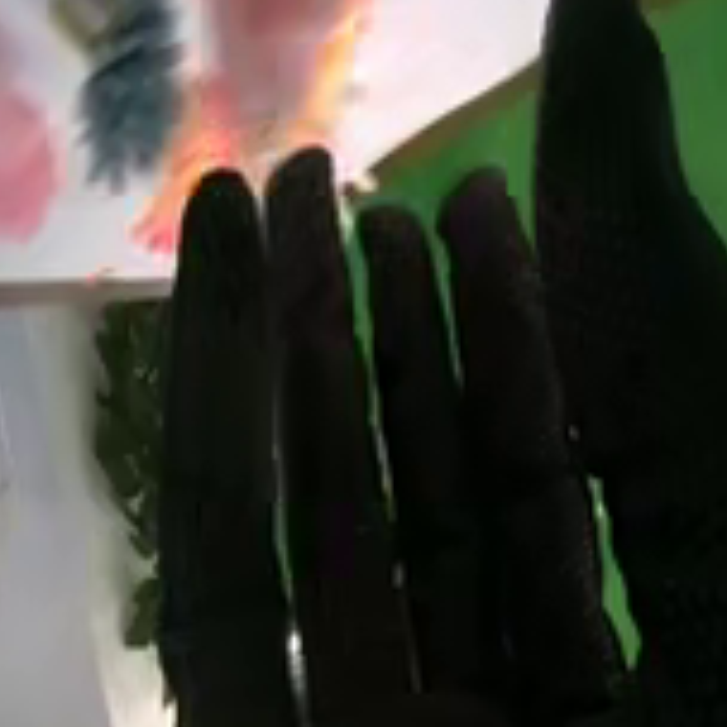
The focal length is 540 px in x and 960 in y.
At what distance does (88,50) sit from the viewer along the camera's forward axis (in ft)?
0.520

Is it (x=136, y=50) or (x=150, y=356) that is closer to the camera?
(x=136, y=50)

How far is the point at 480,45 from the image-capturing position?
11.48 inches

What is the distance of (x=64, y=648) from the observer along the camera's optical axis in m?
2.927

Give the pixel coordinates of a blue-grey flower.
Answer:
(126, 69)

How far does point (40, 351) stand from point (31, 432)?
0.760 ft

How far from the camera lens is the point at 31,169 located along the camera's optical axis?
6.97 inches

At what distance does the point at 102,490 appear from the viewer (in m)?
3.059

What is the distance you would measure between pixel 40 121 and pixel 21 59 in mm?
20

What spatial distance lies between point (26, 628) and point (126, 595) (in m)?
0.454

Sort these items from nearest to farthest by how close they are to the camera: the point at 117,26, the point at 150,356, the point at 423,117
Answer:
the point at 117,26 < the point at 423,117 < the point at 150,356

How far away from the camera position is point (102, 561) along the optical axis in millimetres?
3009

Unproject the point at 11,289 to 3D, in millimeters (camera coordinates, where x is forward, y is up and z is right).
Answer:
(281, 19, -165)

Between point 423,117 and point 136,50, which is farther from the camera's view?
point 423,117

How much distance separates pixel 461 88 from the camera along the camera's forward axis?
333 millimetres

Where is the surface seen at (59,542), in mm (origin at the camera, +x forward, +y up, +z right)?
(2903, -515, -1512)

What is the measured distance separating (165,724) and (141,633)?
32.6 centimetres

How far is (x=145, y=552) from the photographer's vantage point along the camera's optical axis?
122.54 inches
